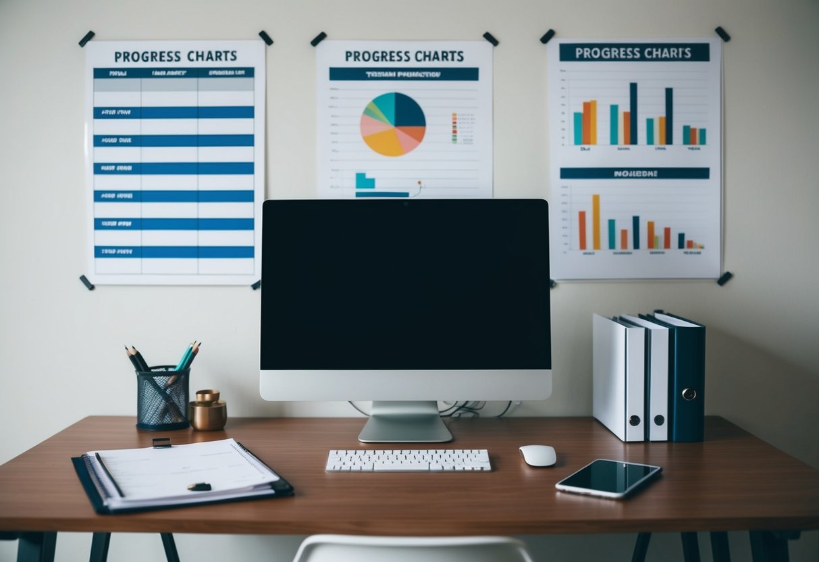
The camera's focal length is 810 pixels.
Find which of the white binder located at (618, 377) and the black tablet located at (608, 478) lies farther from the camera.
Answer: white binder
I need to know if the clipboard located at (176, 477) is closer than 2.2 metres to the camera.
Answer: Yes
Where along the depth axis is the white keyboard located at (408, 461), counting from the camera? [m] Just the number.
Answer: 1.4
